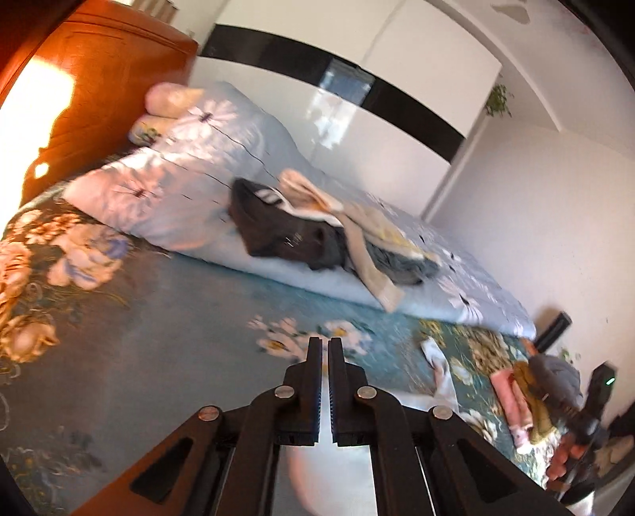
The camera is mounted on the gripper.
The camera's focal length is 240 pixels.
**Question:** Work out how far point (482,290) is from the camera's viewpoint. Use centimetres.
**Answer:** about 92 cm

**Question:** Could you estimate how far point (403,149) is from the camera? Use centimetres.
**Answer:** about 157 cm

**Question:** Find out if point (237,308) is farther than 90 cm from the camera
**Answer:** no

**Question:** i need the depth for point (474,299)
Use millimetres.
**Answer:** about 758 mm

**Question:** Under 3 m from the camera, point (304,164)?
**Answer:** yes

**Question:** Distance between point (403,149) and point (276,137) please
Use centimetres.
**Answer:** about 112 cm

